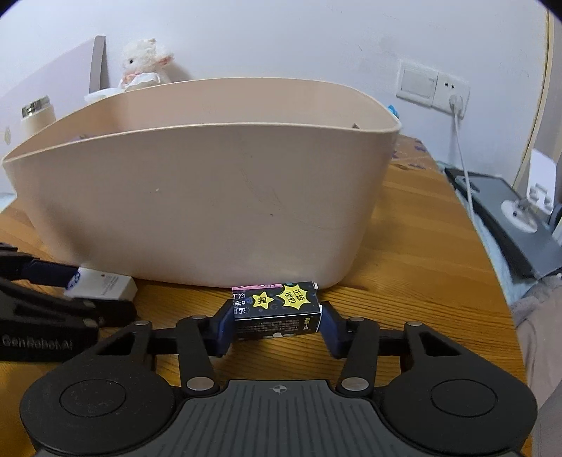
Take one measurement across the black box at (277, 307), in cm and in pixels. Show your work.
Actual size ≈ 3.0 cm
Endpoints: (275, 284), (280, 336)
Size in the image = √((280 − 275)² + (336 − 284)²) = 52 px
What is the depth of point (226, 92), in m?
0.251
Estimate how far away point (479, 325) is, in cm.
15.5
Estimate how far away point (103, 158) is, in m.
0.099
